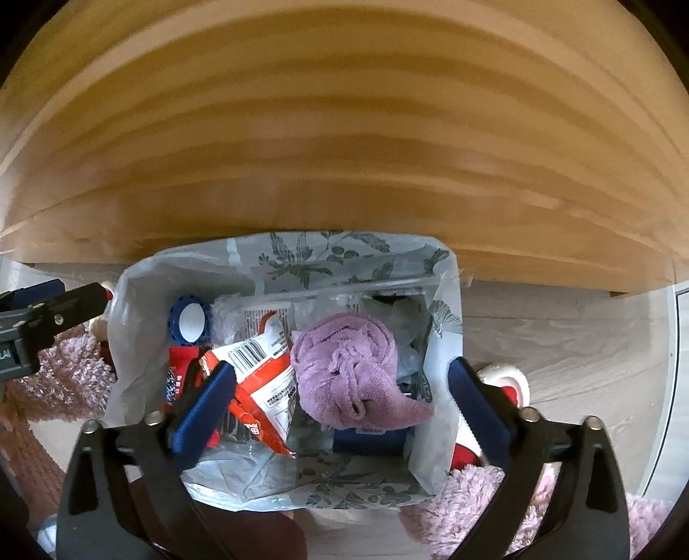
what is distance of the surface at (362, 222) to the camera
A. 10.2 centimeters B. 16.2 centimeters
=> B
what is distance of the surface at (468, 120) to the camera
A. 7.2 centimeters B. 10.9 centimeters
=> A
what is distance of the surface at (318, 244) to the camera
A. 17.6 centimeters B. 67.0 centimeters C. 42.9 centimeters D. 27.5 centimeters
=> A
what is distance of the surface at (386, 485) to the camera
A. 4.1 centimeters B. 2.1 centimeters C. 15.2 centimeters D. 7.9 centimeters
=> C
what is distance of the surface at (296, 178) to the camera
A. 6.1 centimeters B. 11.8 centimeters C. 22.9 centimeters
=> B
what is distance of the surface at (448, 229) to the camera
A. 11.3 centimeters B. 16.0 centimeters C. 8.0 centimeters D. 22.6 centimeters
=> B
